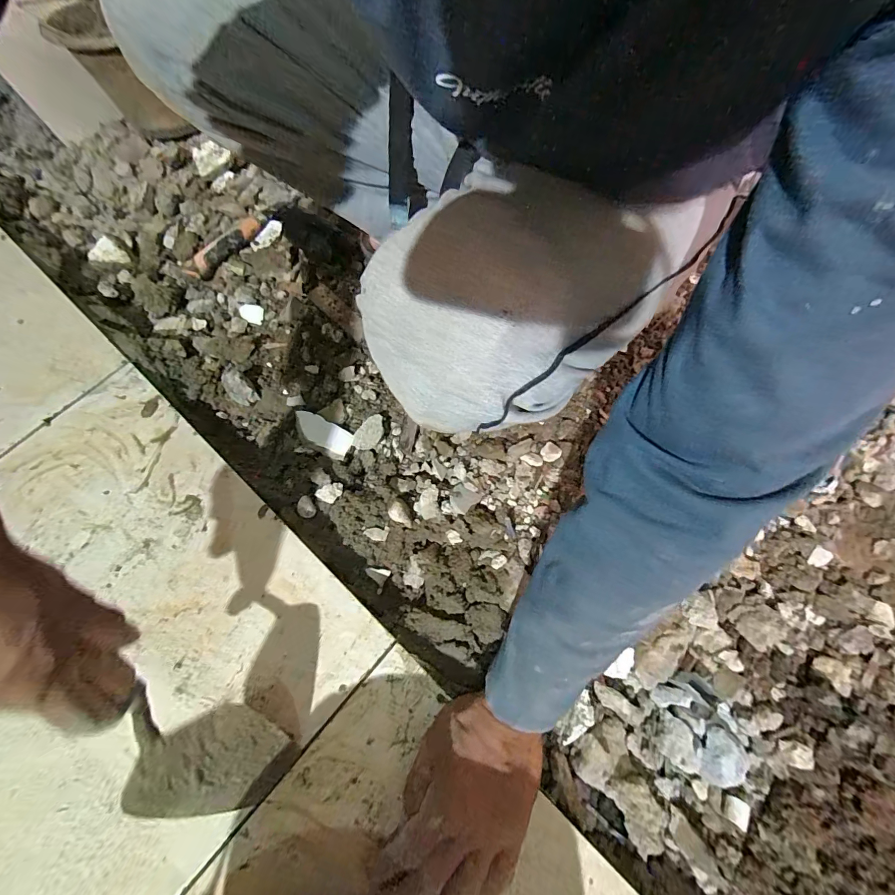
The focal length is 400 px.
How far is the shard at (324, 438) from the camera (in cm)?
50.0
